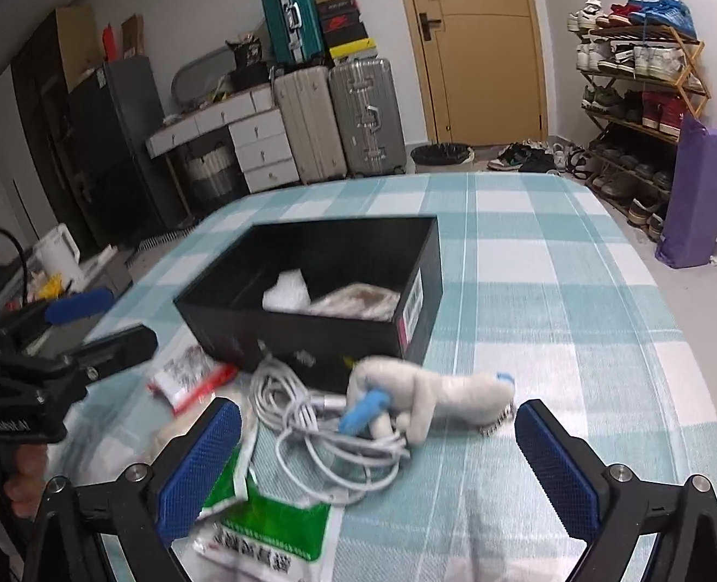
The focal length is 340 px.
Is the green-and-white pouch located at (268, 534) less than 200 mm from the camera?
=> Yes.
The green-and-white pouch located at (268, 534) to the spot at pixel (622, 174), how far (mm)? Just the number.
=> 1814
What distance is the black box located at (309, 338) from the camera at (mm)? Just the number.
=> 192
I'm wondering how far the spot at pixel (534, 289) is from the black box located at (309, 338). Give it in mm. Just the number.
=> 197
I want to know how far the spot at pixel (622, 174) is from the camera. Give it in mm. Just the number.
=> 1164
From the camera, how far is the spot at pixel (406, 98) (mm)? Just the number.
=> 2051
